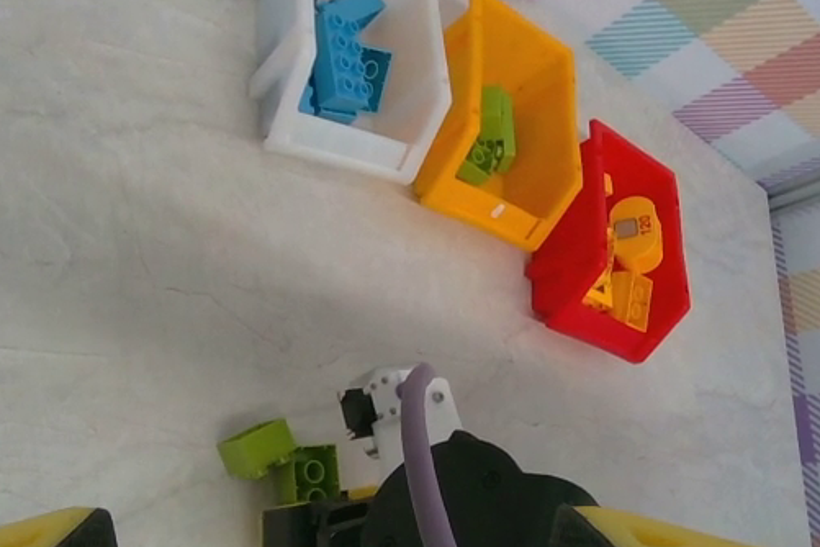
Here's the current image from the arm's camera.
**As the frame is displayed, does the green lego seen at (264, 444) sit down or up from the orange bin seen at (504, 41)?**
Down.

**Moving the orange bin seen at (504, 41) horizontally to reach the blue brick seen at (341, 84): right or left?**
Left.

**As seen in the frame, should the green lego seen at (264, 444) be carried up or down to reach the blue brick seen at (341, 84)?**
Up.

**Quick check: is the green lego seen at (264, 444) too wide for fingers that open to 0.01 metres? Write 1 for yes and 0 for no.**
1

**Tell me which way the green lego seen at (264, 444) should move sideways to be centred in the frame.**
Right.

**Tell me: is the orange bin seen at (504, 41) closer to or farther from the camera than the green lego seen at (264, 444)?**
Farther.

